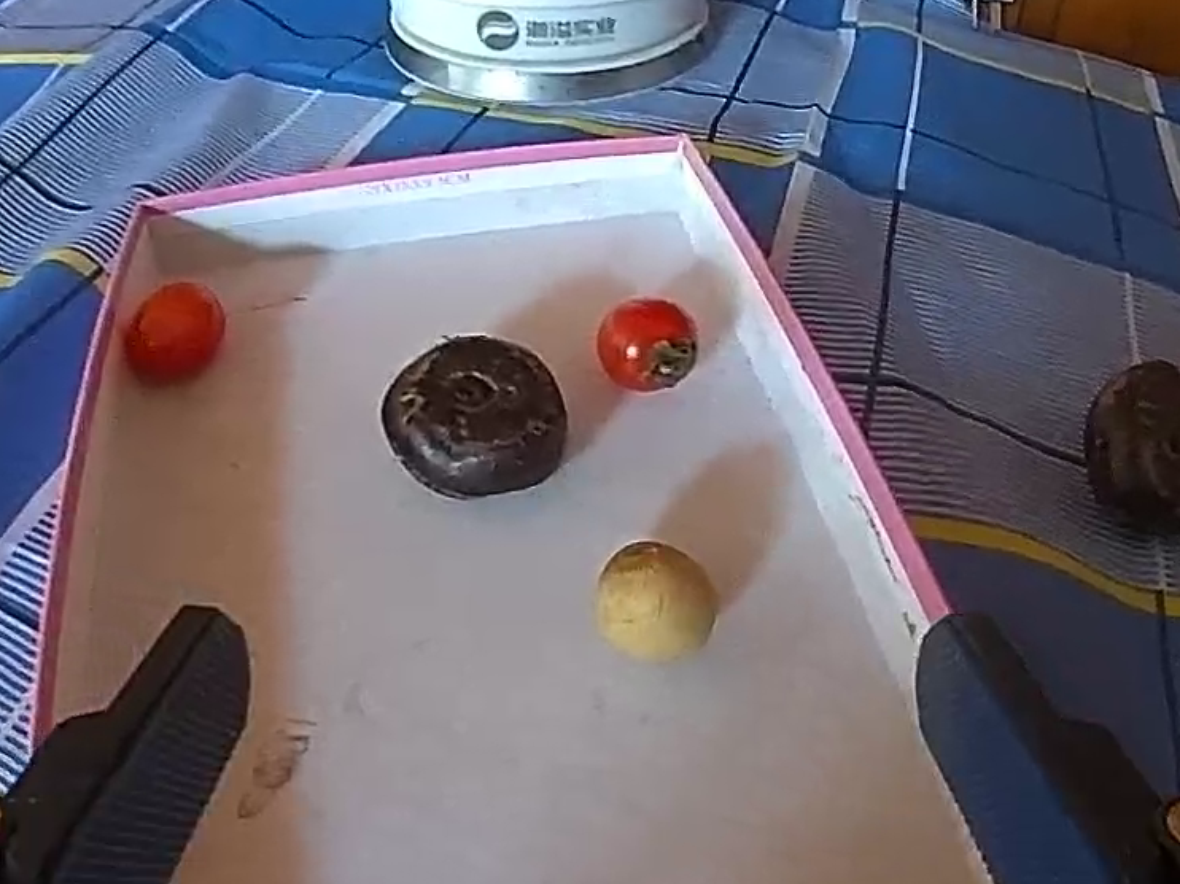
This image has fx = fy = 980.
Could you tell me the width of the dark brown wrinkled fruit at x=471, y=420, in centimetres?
4.6 cm
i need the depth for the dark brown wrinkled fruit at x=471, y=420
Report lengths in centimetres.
23.6 cm
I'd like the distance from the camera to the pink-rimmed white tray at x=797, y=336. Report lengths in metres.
0.252 m
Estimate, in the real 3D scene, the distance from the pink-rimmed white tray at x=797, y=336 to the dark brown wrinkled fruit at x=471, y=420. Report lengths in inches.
3.4 in
